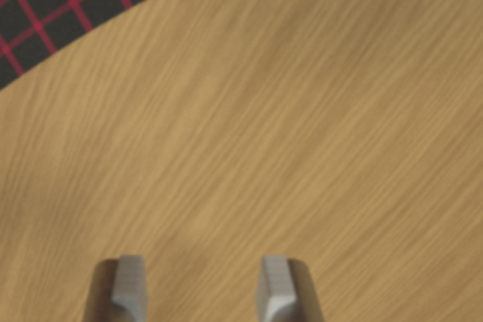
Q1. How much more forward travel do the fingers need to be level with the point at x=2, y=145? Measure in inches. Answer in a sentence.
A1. The point at x=2, y=145 lies ahead of the gripper tips, along the gripper axis, by 3.4 in.

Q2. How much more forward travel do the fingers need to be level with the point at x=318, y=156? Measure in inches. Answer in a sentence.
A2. The point at x=318, y=156 lies ahead of the gripper tips, along the gripper axis, by 3.3 in.

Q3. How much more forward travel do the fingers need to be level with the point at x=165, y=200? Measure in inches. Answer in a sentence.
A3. The point at x=165, y=200 lies ahead of the gripper tips, along the gripper axis, by 3.3 in.

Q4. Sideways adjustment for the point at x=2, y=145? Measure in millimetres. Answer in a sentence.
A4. The side-to-side move that centers the gripper on the point at x=2, y=145 is 98 mm left.

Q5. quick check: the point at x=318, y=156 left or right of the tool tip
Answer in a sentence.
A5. Measured against the claw, the point at x=318, y=156 lies right.

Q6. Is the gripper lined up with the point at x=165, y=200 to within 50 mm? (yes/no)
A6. Yes

